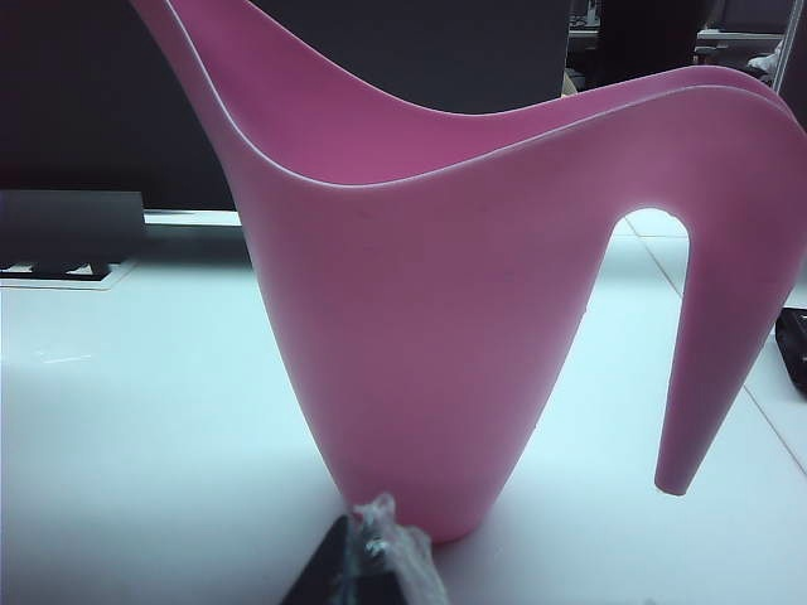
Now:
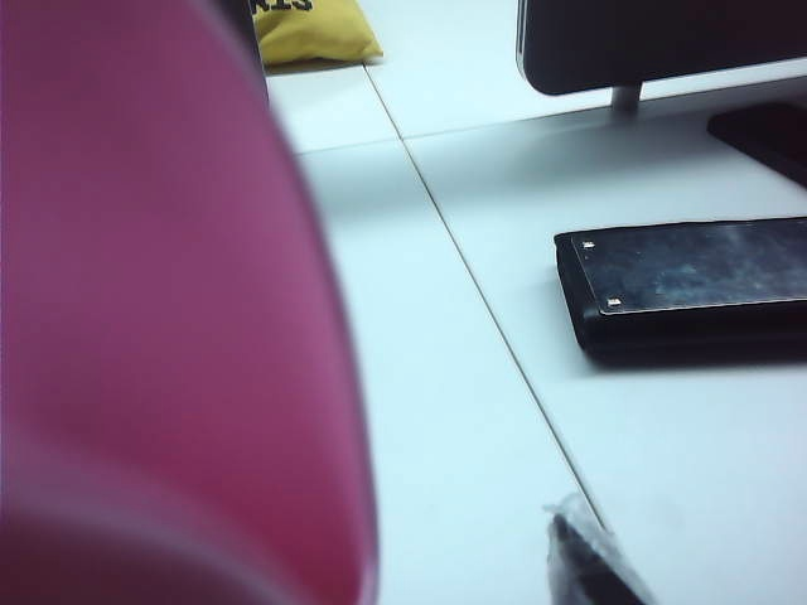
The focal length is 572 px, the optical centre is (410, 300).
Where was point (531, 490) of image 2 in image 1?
[751, 451]
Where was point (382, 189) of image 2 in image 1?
[620, 261]
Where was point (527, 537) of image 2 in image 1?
[748, 473]
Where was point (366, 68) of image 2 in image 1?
hidden
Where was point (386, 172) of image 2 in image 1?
[622, 250]
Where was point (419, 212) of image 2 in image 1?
[652, 279]
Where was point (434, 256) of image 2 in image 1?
[667, 308]
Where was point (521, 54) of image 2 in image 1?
hidden
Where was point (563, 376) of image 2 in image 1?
[776, 396]
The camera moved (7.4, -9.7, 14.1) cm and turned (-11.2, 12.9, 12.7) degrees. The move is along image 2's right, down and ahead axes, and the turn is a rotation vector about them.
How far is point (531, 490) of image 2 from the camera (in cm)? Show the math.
Same point in image 1: (751, 451)
Lens distortion: small
With the camera's turn undone = (751, 451) rotated by (11.2, -12.9, -12.7) degrees = (600, 272)
Disparity in y = 272 - 490 = -218 px
Pixels from centre = 272 - 300 = -28 px
Depth = (focal length * move down - pixels from centre * move ahead) / disparity = (572 * (-9.7) - (-28) * 14.1) / (-218) = (-5548.4 - (-394.8)) / (-218) = -5153.6 / (-218) = 23.6 cm
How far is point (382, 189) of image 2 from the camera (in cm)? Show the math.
Same point in image 1: (620, 261)
Lens distortion: small
With the camera's turn undone = (620, 261) rotated by (11.2, -12.9, -12.7) degrees = (463, 120)
Disparity in x = 463 - 382 = 81 px
Pixels from centre = 463 - 410 = 53 px
Depth = (focal length * move right - pixels from centre * move ahead) / disparity = (572 * 7.4 - 53 * 14.1) / 81 = (4232.8 - 747.3) / 81 = 3485.5 / 81 = 43.0 cm
